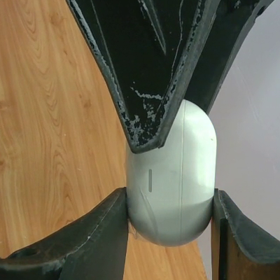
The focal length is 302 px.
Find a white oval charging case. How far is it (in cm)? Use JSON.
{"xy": [171, 185], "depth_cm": 12.4}
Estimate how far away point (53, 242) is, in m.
0.084
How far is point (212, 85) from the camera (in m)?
0.145
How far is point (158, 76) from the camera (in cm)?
10.5
